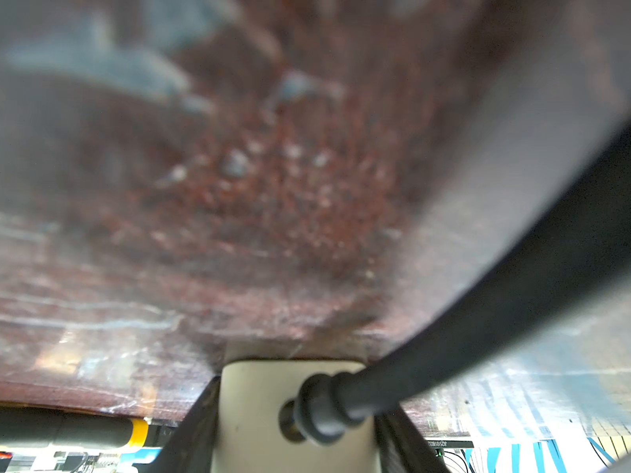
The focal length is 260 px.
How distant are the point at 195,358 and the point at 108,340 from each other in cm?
2.3

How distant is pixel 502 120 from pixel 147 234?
40mm

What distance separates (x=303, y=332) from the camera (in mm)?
62

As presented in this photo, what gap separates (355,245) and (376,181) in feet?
0.036

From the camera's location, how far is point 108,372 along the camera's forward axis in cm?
8.4

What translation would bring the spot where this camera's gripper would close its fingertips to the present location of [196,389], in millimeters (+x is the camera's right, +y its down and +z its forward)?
(-43, 10, 13)

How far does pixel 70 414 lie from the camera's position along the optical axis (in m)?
0.143

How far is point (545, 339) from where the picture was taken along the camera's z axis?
0.074 metres

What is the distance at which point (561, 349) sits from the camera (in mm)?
81

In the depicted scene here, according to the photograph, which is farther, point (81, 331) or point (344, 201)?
point (81, 331)

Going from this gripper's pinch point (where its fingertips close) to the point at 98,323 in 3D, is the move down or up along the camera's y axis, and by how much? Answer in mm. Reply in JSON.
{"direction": "up", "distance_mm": 33}

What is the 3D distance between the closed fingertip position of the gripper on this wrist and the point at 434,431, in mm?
308

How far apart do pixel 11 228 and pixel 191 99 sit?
3.1 centimetres

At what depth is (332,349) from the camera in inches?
2.86

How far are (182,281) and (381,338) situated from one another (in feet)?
0.160

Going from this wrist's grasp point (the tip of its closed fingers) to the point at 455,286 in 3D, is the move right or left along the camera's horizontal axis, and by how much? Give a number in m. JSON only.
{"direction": "right", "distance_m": 0.032}

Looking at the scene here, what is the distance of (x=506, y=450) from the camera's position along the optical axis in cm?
67.3

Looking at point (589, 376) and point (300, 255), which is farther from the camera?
point (589, 376)

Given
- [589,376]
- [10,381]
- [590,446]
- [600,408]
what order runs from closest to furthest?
[10,381], [589,376], [600,408], [590,446]

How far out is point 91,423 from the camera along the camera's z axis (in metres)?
0.149

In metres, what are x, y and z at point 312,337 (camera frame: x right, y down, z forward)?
(-0.001, 0.023, 0.065)

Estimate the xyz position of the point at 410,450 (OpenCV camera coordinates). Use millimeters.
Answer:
(23, 48, 66)

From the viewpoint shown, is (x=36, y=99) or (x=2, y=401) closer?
(x=36, y=99)

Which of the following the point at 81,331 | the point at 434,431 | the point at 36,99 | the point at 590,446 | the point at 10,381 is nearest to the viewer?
the point at 36,99

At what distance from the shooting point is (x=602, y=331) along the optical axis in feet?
0.229

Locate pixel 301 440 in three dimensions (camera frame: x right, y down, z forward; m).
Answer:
(-0.004, 0.050, 0.069)

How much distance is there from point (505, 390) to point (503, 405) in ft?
0.170
